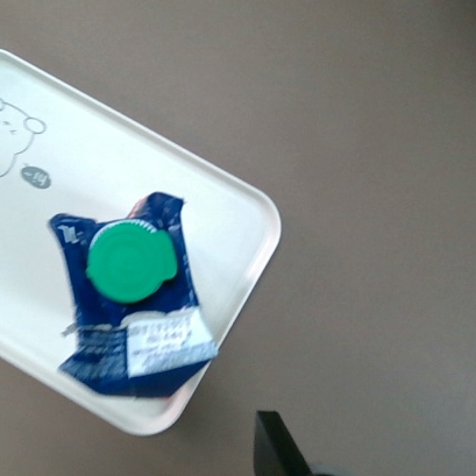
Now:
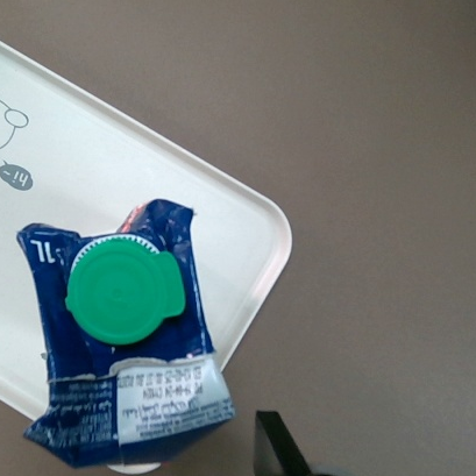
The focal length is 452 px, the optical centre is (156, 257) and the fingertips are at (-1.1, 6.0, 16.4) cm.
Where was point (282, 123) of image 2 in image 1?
[271, 123]
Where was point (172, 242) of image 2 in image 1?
[167, 224]
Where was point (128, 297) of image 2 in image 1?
[134, 266]
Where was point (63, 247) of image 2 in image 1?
[83, 231]
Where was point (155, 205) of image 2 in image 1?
[154, 196]
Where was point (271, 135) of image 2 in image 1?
[261, 133]
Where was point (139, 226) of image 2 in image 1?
[142, 213]
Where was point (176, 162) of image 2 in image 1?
[176, 160]
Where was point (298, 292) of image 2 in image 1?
[288, 273]
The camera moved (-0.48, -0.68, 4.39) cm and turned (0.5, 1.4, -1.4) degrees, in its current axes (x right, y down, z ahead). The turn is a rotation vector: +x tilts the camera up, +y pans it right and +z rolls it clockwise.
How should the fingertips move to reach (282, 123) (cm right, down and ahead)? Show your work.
In image 1: (271, 123)
Lens distortion: small
Corrected for the turn = (271, 123) rotated by (-0.5, -1.4, 1.4) degrees = (262, 131)
Shift in x = 262 − 282 = -20 px
Pixels from centre = 262 − 156 = 106 px
Depth = (focal length × move right − pixels from centre × move ahead) ÷ shift = (452 × (-0.48) − 106 × 4.39) ÷ (-20) = (-216.96 − 465.34) ÷ (-20) = -682.3 ÷ (-20) = 34.1 cm
Right of the camera = (x − centre x) × depth ÷ focal length = (282 − 156) × 34.1 ÷ 452 = 9.5 cm
Down from the camera = (y − centre y) × depth ÷ focal length = (123 − 257) × 34.1 ÷ 452 = -10.1 cm
Offset = (right, down, depth) − fingertips = (9.5, -10.1, 34.1) − (-1.1, 6.0, 16.4) = (10.6, -16.1, 17.7) cm
Between the fingers? no
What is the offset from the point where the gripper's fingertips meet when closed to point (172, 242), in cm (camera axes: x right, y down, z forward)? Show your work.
In image 1: (167, 224)
Lens distortion: small
Corrected for the turn = (167, 224) rotated by (-0.5, -1.4, 1.4) degrees = (157, 228)
Shift in x = 157 − 172 = -15 px
Pixels from centre = 157 − 156 = 1 px
Depth = (focal length × move right − pixels from centre × move ahead) ÷ shift = (452 × (-0.48) − 1 × 4.39) ÷ (-15) = (-216.96 − 4.39) ÷ (-15) = -221.35 ÷ (-15) = 14.8 cm
Right of the camera = (x − centre x) × depth ÷ focal length = (172 − 156) × 14.8 ÷ 452 = 0.5 cm
Down from the camera = (y − centre y) × depth ÷ focal length = (242 − 257) × 14.8 ÷ 452 = -0.5 cm
Offset = (right, down, depth) − fingertips = (0.5, -0.5, 14.8) − (-1.1, 6.0, 16.4) = (1.6, -6.5, -1.6) cm
Between the fingers? no
